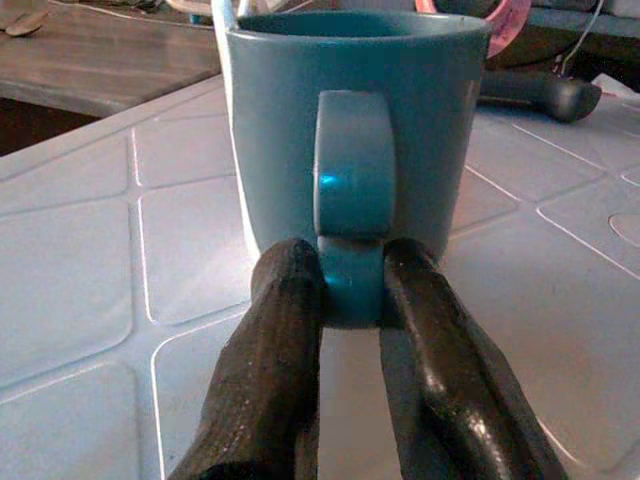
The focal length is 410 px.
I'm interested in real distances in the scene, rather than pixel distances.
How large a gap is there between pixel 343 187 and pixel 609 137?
0.390 metres

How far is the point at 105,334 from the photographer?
0.475ft

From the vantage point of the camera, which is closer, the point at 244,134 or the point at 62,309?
the point at 244,134

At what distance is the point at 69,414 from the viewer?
0.387ft

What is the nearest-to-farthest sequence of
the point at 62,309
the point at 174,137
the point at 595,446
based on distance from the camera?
the point at 595,446 → the point at 62,309 → the point at 174,137

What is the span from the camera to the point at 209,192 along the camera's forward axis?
9.47 inches

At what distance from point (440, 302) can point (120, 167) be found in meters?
0.253

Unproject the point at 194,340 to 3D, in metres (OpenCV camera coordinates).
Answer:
(-0.045, 0.038, 0.144)

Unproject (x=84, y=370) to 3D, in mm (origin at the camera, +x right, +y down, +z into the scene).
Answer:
(-77, 44, 132)

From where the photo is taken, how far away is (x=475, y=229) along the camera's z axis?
218 mm

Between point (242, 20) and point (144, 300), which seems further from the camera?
point (144, 300)

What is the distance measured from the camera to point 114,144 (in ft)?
0.958

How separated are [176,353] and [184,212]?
10.0 centimetres

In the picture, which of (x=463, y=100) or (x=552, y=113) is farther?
(x=552, y=113)

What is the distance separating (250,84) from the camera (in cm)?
10.0

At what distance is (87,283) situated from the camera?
0.168 metres

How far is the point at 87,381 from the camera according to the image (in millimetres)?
128

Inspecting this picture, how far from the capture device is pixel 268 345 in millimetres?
63

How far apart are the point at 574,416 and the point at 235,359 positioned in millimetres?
122

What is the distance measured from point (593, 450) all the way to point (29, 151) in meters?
0.338

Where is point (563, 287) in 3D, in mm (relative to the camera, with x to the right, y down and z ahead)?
(112, 24, 186)

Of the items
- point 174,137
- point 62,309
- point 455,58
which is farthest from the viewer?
point 174,137

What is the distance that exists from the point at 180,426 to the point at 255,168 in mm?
77
